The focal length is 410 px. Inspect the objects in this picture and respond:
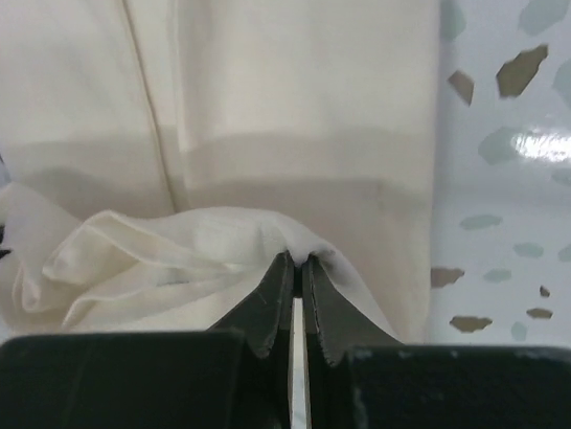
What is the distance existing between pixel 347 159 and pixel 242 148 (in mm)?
50

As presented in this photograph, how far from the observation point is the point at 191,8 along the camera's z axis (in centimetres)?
17.0

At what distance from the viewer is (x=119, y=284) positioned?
0.632 ft

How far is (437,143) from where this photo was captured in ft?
0.547

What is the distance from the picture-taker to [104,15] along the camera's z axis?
18.7 centimetres

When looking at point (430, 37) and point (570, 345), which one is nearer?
point (430, 37)

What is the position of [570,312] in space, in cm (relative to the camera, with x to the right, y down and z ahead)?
(12.9, 4.4, 17.9)

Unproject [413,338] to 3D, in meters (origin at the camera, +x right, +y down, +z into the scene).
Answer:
(0.065, 0.063, 0.206)

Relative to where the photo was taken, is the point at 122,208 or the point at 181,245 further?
the point at 122,208

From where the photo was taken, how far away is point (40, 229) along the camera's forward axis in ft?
0.693

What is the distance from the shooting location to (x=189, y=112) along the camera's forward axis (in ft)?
0.626

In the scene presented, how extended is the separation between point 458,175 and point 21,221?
0.216 m

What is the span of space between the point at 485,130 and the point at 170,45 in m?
0.138

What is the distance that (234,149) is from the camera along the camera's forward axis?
7.61 inches

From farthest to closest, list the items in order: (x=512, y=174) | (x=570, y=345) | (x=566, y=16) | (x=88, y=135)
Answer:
(x=88, y=135)
(x=570, y=345)
(x=512, y=174)
(x=566, y=16)

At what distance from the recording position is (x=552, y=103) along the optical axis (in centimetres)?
14.5

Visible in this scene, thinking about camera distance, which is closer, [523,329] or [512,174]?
[512,174]

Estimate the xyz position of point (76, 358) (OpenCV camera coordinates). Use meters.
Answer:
(-0.017, 0.012, 0.033)

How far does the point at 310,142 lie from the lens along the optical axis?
179 millimetres

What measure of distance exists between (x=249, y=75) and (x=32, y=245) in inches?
5.49

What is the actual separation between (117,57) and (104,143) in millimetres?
49

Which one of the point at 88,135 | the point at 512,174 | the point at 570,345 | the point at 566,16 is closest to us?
the point at 566,16

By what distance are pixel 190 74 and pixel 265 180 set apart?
0.187 ft
